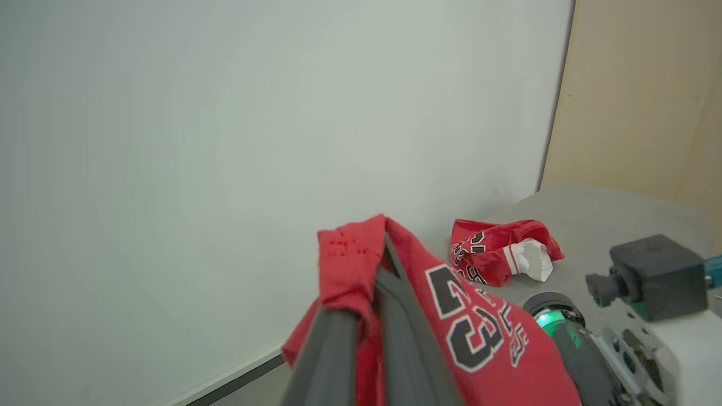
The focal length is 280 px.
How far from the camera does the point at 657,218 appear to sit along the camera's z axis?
702 mm

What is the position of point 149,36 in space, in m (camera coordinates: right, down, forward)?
(-0.350, -0.294, 0.431)

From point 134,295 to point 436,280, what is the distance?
2.109 feet

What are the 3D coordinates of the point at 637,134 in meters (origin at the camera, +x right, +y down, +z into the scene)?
(1.212, -0.356, 1.153)

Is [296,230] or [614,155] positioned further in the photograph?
[614,155]

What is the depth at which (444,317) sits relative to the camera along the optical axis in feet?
0.325

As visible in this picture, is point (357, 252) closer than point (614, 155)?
Yes

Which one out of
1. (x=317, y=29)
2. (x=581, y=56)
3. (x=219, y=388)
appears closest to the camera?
(x=317, y=29)

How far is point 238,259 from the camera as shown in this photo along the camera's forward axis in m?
0.630

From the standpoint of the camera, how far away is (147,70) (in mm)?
443

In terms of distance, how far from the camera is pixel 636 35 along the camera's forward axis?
1058 millimetres

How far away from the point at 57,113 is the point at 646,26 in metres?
1.836

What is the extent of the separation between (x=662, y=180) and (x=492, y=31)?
0.983m

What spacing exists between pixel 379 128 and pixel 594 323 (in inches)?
25.08

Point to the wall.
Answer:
(169,169)

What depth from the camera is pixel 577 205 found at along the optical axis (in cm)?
82.3

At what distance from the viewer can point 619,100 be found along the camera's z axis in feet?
3.841

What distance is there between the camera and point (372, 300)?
0.269 ft
